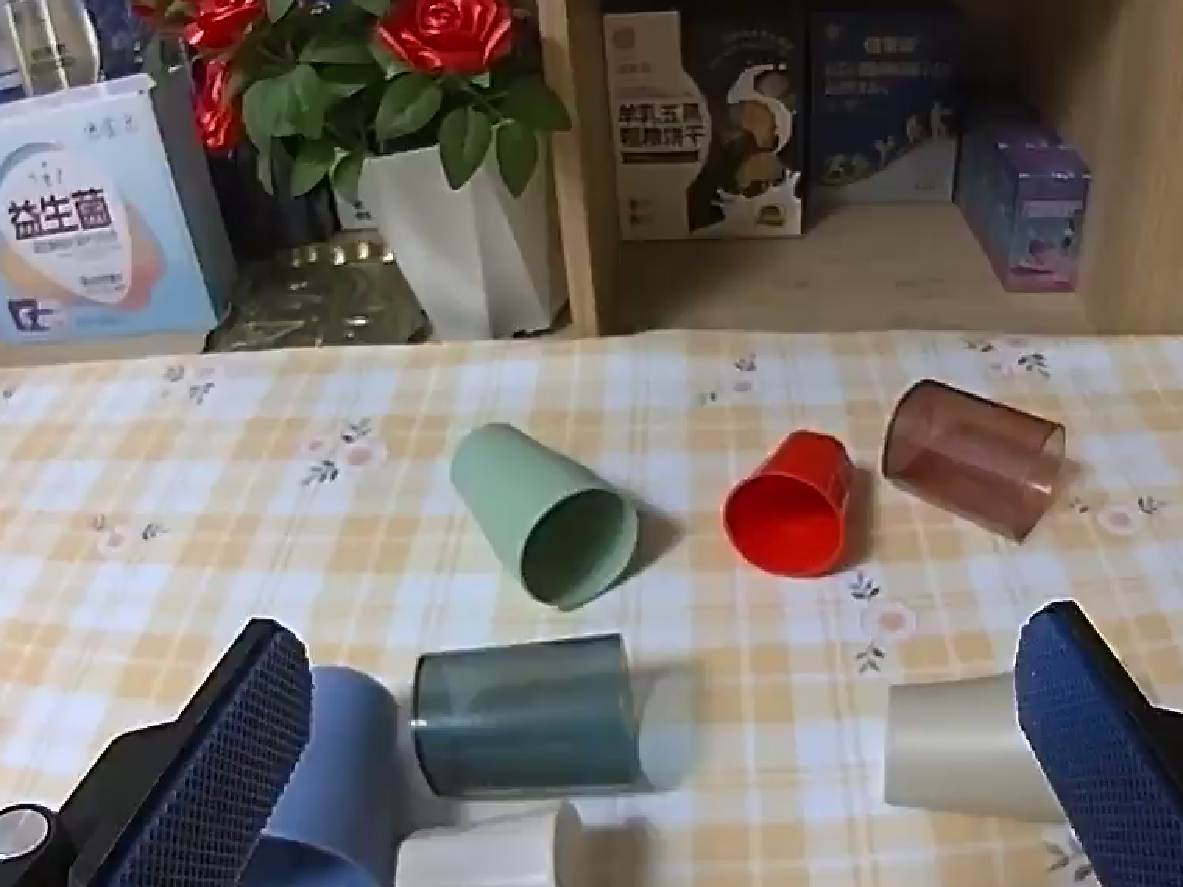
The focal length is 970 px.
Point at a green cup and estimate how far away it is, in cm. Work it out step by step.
Location: (579, 549)
Endpoints: (453, 455), (621, 577)
Size in pixels = √((621 - 453)² + (577 - 455)²) = 208 px
Real size ≈ 11.8 cm
Distance from the camera = focal length × real size / size in pixels = 970 × 11.8 / 208 = 55.0 cm
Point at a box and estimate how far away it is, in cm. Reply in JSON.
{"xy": [709, 70], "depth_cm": 81.8}
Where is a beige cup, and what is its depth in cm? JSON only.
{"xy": [501, 886], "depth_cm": 31.4}
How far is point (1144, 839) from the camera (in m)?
0.08
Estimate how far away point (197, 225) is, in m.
0.80
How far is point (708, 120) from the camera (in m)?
0.84
